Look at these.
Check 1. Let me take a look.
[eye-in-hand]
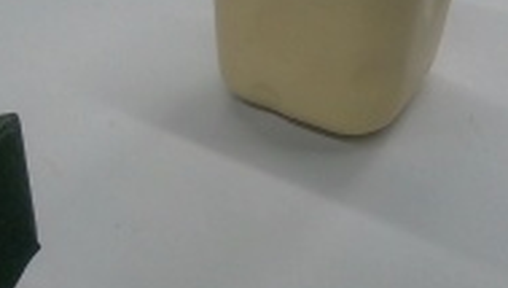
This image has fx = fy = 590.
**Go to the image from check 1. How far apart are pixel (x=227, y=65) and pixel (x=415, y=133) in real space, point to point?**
About 3.4 inches apart.

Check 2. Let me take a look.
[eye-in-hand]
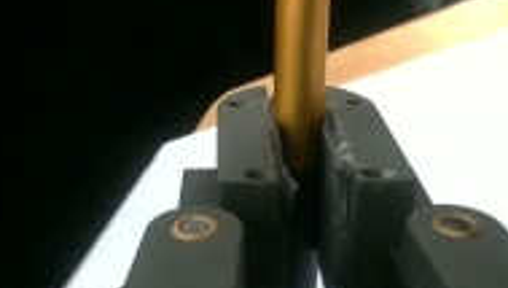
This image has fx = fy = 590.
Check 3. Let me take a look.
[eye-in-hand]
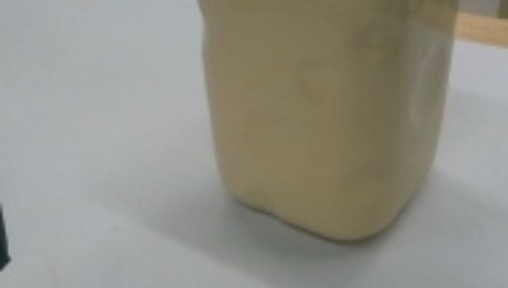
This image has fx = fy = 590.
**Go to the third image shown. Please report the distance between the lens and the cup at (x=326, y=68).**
About 7.7 inches.

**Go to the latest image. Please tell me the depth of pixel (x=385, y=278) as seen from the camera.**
It's roughly 8.9 inches from the lens.

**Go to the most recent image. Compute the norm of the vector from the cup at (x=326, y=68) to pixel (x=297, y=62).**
Around 0.4 inches.

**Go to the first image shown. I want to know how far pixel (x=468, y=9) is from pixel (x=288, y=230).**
Around 8.0 inches, point to point.

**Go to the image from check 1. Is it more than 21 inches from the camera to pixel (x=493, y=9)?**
no

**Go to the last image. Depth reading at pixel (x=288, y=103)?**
Looks like 8.4 inches.

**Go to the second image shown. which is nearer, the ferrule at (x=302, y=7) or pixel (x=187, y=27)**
The ferrule at (x=302, y=7) sits closer.

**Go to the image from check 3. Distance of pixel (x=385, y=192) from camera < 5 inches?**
no

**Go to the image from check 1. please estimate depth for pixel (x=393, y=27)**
Approximately 8.3 inches.

